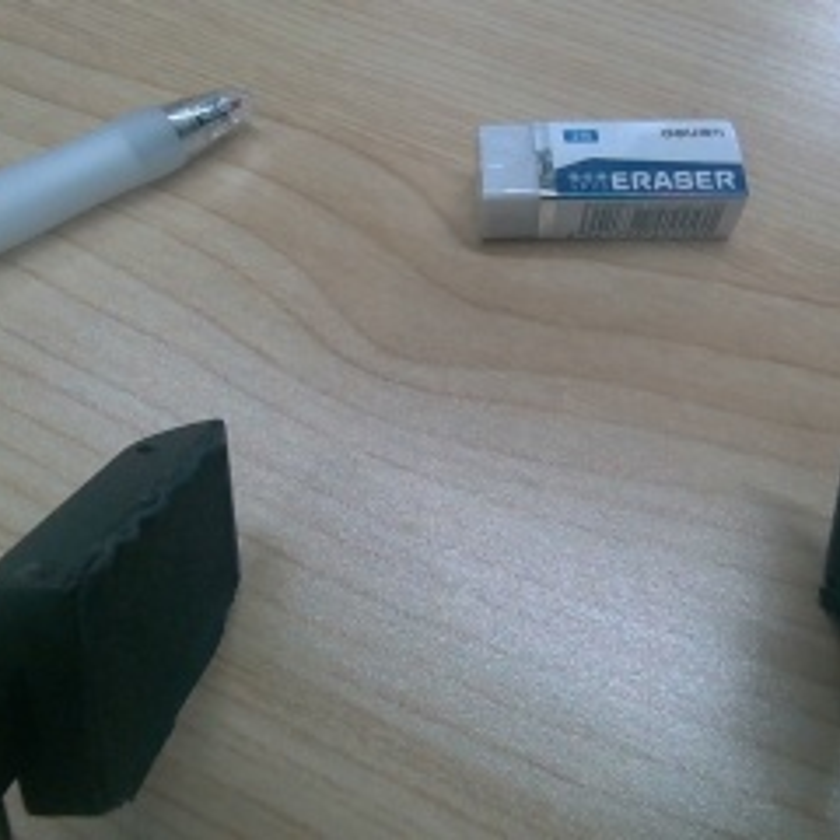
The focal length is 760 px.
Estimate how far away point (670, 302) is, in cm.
12.7
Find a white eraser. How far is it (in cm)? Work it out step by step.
Location: (579, 180)
Opposite edges: (481, 178), (743, 178)
Apparent span = 743 - 481 = 262 px
Physical span: about 4.3 cm
Depth = focal length * physical span / apparent span = 760 * 4.3 / 262 = 12.5 cm
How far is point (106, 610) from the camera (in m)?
0.06
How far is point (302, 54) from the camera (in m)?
0.15
